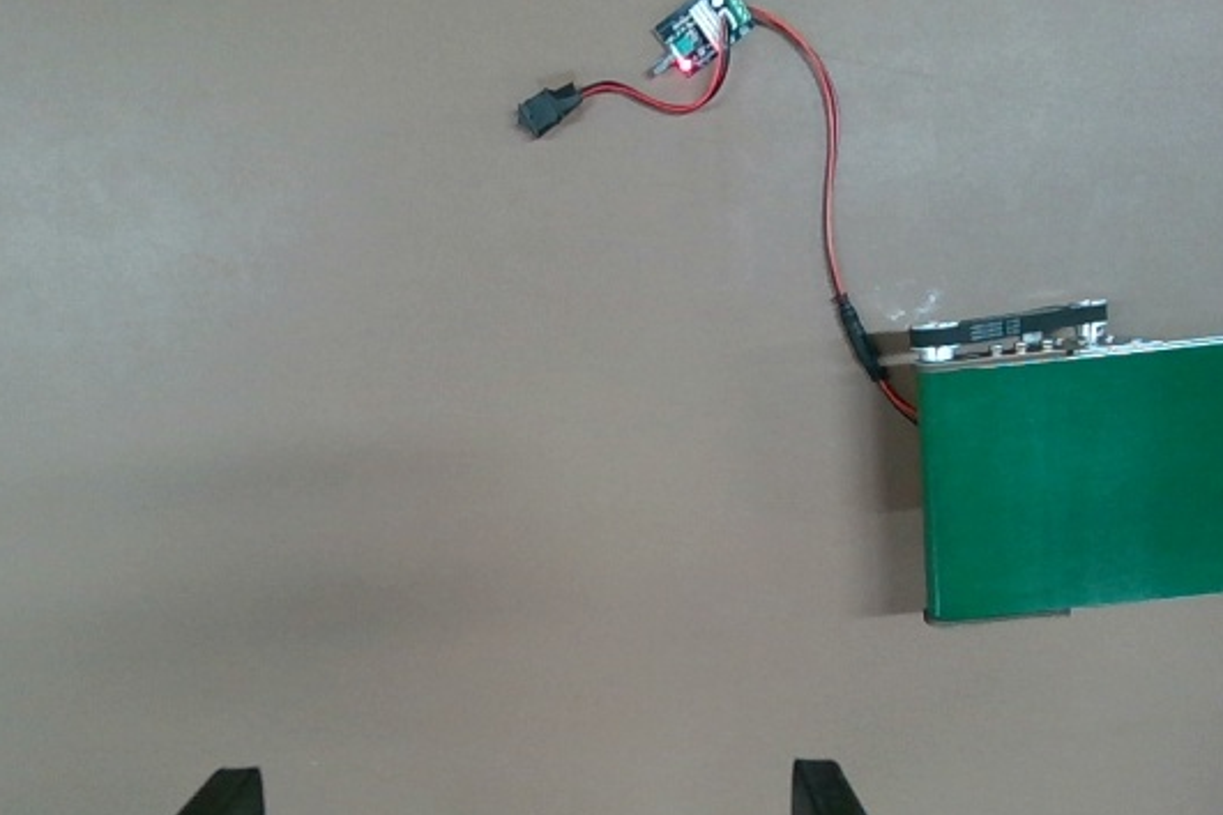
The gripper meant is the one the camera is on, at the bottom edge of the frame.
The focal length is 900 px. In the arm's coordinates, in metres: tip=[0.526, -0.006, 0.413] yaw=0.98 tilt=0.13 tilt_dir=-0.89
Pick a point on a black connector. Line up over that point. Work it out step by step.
Black connector: at (549, 104)
Going straight down, the gripper lands at: (598, 406)
Gap right in the image: about -0.025 m
Gap up in the image: about 0.183 m
Image right, in the arm's axes = (cos(yaw), sin(yaw)) = (cos(0.98), sin(0.98)) = (0.557, 0.830)
Image up, in the arm's axes = (-sin(yaw), cos(yaw)) = (-0.830, 0.557)
Move = gap right * image right + gap up * image up = -0.025 * (0.557, 0.830) + 0.183 * (-0.830, 0.557) = (-0.166, 0.081) m
Target = tip + move = (0.526, -0.006) + (-0.166, 0.081) = (0.360, 0.075) m
Length of the move = sqrt((-0.166)^2 + 0.081^2) = 0.185 m
Lined up to begin with (within 0.02 m)? 0.185 >= 0.02, so no
